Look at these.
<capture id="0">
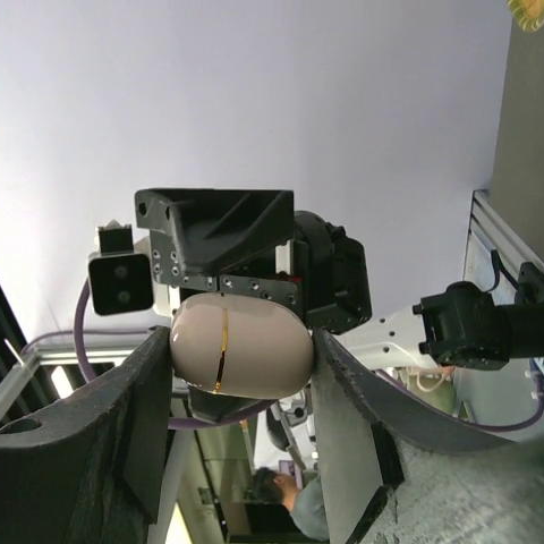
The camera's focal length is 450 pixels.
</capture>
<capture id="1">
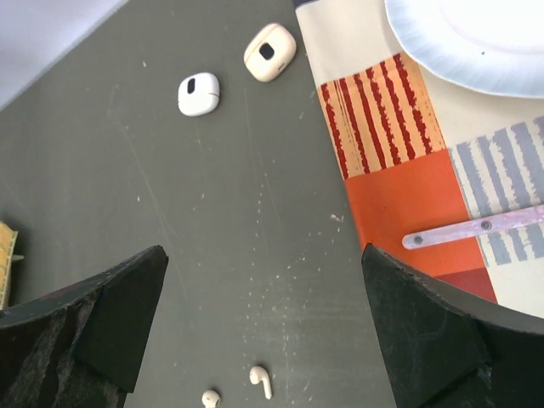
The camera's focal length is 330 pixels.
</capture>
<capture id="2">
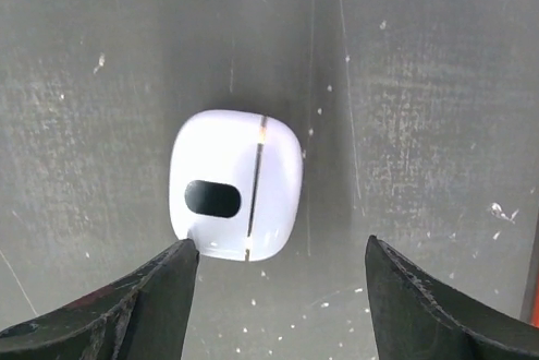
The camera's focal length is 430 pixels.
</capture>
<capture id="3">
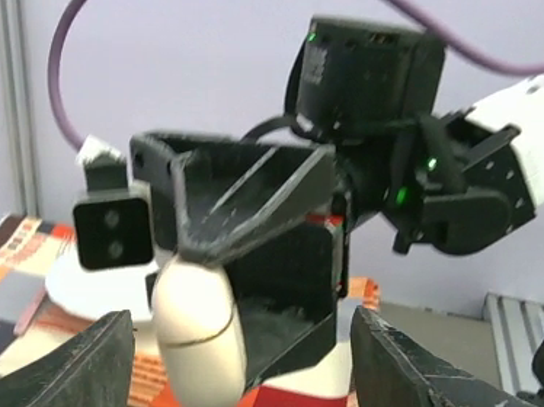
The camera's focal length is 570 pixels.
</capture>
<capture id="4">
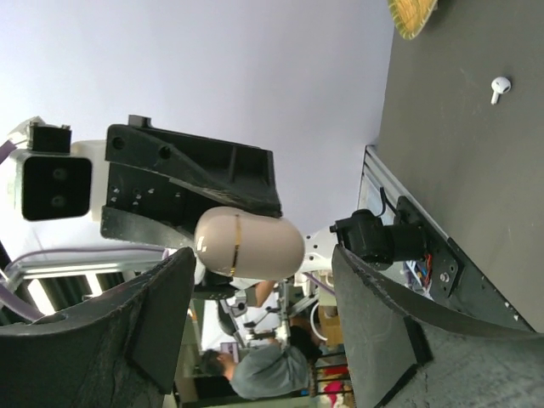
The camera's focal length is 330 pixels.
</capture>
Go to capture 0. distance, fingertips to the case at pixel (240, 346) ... 18mm
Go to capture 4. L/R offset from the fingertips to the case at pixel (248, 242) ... Left 5mm
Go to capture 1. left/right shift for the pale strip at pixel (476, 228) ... Right 151mm
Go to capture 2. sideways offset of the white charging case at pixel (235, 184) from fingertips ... Left 15mm
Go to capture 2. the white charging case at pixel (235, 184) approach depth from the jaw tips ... 11mm
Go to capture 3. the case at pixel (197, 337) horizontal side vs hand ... Left
